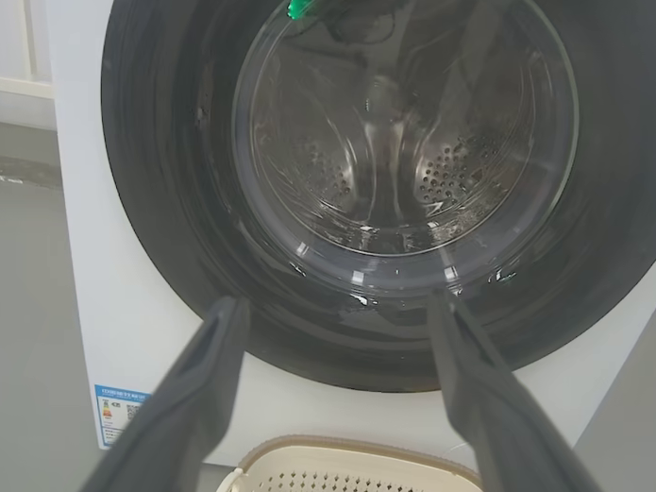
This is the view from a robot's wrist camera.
I'm trying to figure out if the surface at (479, 162) or the surface at (80, 9) is closer to the camera. Which?
=> The surface at (80, 9) is nearer the lens.
I'm trying to figure out if the surface at (34, 205) or the surface at (244, 239) is closer to the camera. Which?
=> The surface at (244, 239) is nearer the lens.
How far is the surface at (244, 239) to the surface at (322, 464)? Roughly is fine.
=> That's roughly 27 cm.
Camera-to-surface at (621, 362) range? Roughly is fine.
=> Estimated at 48 cm.
